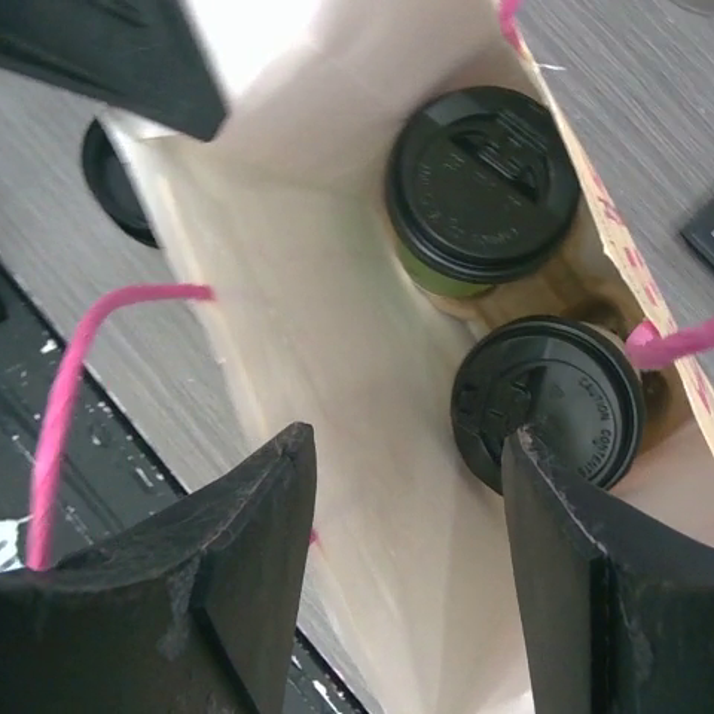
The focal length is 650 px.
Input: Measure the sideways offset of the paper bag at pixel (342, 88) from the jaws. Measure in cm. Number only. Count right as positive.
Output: -2.3
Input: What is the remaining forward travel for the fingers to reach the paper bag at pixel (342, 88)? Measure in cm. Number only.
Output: 13.3
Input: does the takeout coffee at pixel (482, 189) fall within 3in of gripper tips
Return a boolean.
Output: False
